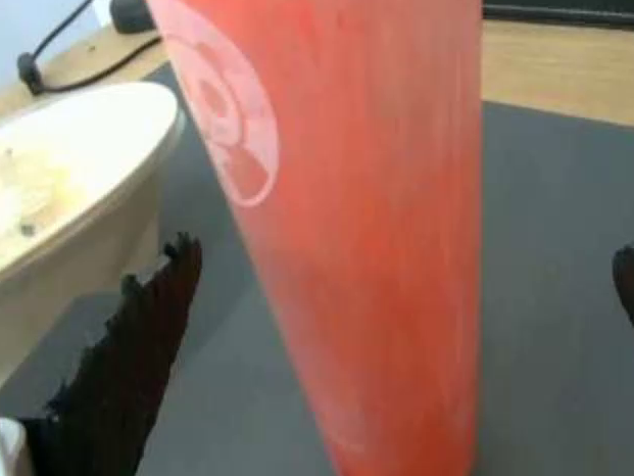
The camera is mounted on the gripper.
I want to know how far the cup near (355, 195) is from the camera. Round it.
11 cm
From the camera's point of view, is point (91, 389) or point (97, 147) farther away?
point (97, 147)
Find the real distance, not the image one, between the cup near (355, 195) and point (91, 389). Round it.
6 cm
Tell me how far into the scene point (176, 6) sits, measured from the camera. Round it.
10 cm
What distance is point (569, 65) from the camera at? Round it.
36 cm
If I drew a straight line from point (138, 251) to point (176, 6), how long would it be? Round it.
20 cm
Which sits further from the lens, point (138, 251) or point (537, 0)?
point (537, 0)
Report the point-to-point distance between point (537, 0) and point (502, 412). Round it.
30 cm
